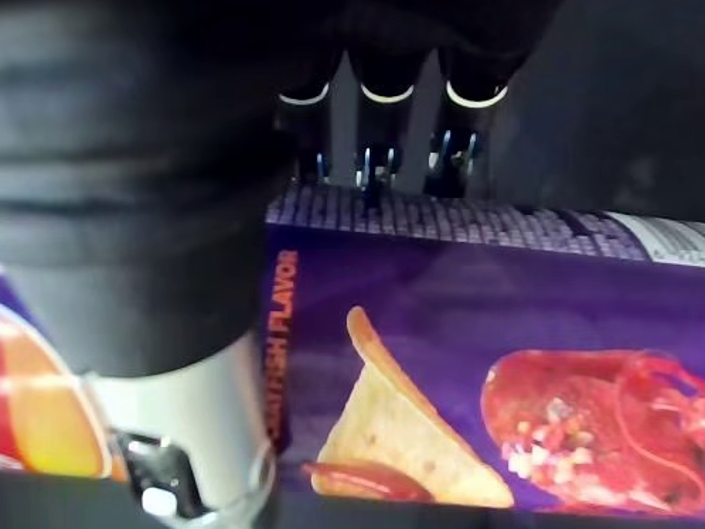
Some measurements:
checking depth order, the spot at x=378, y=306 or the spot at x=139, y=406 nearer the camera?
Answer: the spot at x=139, y=406
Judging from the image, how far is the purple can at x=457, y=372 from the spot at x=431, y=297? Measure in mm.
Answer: 16 mm
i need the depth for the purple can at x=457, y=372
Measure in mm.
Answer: 89 mm
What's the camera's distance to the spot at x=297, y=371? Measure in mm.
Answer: 85 mm
